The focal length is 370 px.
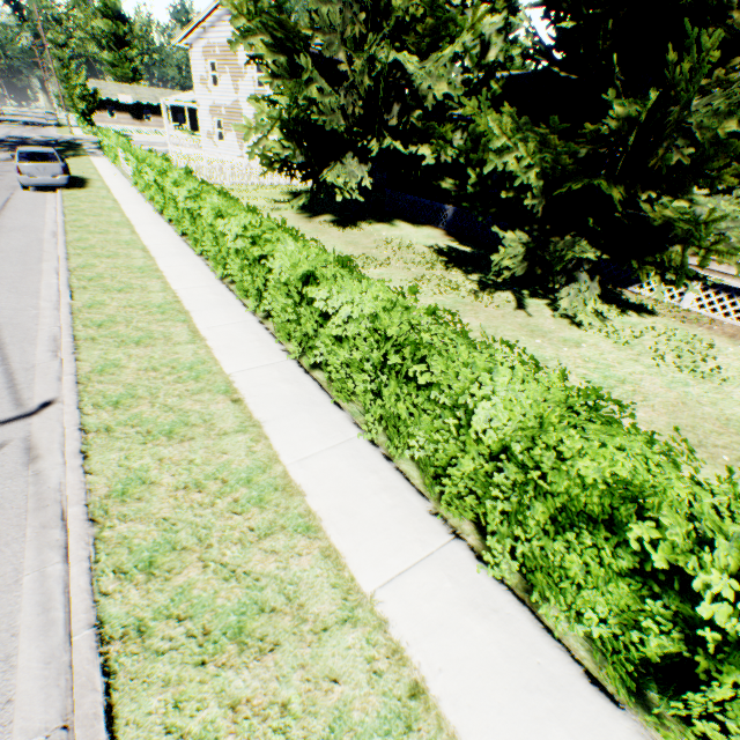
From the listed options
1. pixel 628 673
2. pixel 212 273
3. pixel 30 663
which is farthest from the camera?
pixel 212 273

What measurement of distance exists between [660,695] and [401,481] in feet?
8.73

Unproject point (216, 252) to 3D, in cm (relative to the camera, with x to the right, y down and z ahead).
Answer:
(-404, -310, 976)

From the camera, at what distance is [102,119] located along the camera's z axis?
57.7 meters

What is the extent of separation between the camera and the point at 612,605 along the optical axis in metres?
2.72

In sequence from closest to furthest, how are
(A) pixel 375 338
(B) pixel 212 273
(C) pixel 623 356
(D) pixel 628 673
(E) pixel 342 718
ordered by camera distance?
1. (E) pixel 342 718
2. (D) pixel 628 673
3. (A) pixel 375 338
4. (C) pixel 623 356
5. (B) pixel 212 273

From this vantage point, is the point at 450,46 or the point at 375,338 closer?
the point at 375,338

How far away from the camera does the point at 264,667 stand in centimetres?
279

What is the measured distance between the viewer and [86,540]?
11.4 ft

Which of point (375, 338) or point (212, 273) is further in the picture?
point (212, 273)

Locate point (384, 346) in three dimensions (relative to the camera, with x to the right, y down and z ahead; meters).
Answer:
(0.17, -0.28, 4.44)

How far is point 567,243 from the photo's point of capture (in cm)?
827

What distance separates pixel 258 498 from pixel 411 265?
9964 millimetres

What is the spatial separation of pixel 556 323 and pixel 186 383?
27.5 feet

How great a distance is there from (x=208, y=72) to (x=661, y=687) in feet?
123

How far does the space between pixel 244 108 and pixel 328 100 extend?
18.3 m

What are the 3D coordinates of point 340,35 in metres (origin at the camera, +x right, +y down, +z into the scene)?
(-0.99, -11.27, 12.45)

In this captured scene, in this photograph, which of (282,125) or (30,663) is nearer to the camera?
(30,663)

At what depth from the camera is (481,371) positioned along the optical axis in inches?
132

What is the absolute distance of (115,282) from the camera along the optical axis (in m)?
8.63

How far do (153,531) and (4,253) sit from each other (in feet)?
35.9

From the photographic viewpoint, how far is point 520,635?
10.3 ft

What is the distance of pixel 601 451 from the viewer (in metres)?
2.60
